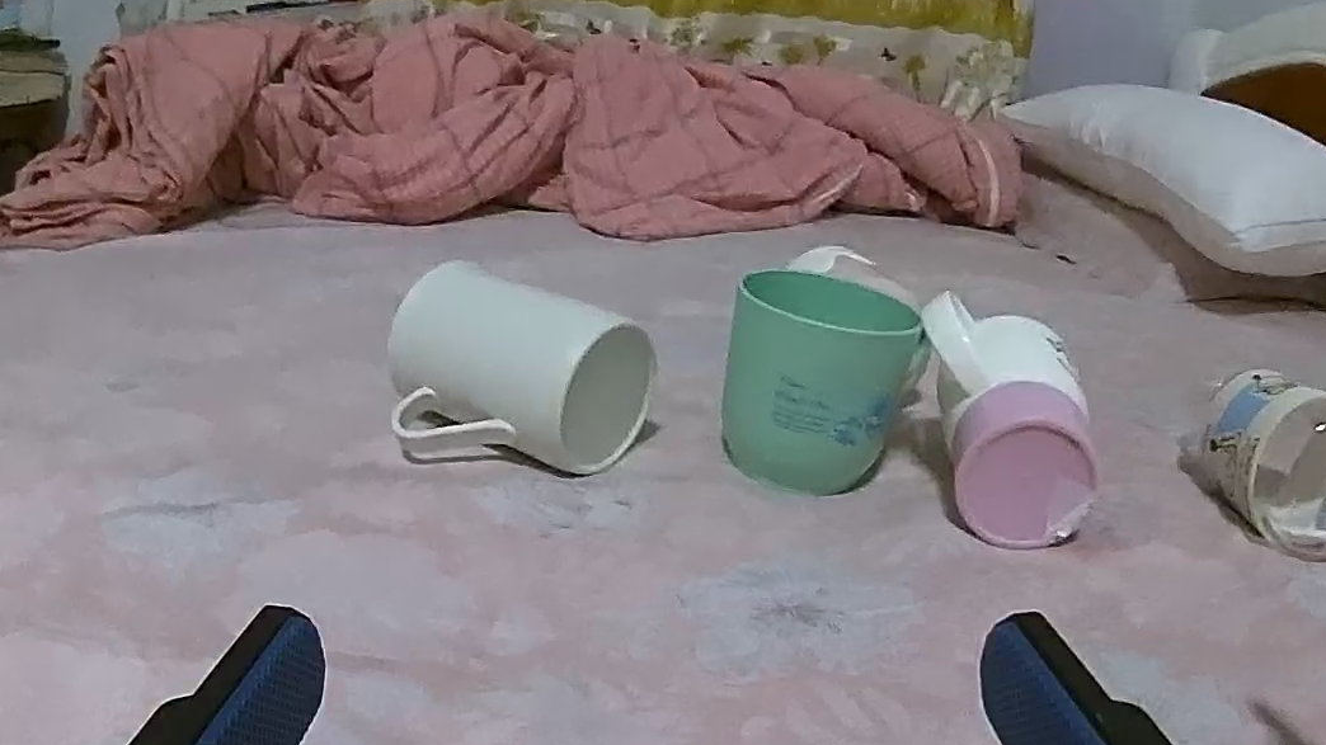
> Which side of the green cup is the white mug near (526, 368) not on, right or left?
right
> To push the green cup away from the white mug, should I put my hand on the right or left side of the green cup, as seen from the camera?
left
